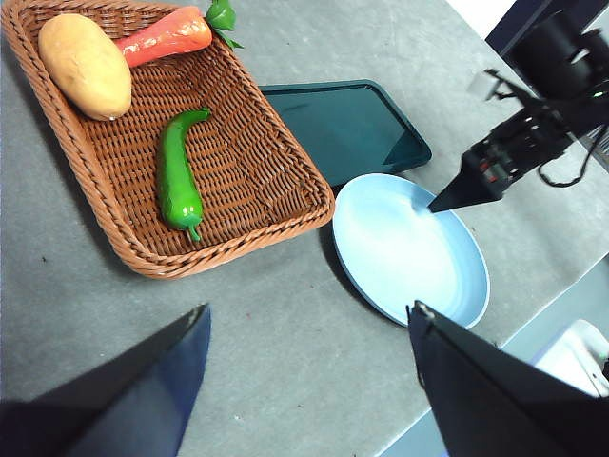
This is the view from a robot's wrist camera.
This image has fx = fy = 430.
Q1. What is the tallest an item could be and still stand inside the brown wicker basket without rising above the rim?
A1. ~5.3cm

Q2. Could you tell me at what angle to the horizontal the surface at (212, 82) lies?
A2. ~64 deg

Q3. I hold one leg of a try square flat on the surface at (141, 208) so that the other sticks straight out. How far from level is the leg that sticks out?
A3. ~86 deg

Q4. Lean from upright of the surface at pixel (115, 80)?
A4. ~44 deg

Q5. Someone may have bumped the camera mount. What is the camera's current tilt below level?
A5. ~47 deg

